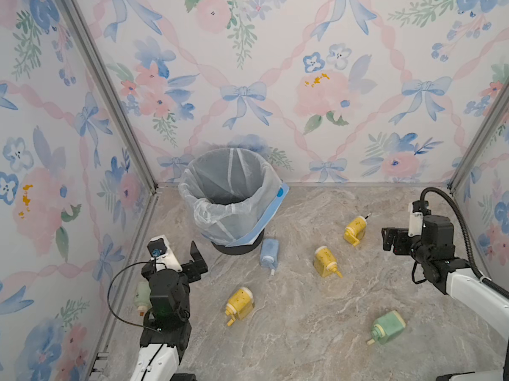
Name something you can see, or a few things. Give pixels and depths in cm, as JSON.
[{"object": "yellow pencil sharpener", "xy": [240, 305], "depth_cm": 84.8}, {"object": "clear trash bag blue band", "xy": [236, 192], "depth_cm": 103.1}, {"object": "blue pencil sharpener", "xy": [270, 248], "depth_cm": 95.9}, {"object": "yellow pencil sharpener", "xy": [325, 262], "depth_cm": 93.2}, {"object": "black trash bin", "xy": [231, 251], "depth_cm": 103.4}]
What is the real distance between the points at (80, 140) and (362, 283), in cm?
89.1
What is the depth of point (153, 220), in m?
1.149
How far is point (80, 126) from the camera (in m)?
0.845
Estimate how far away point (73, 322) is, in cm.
81.1
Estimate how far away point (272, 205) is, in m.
0.903
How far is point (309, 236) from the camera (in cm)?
108.3
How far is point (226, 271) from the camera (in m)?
0.994
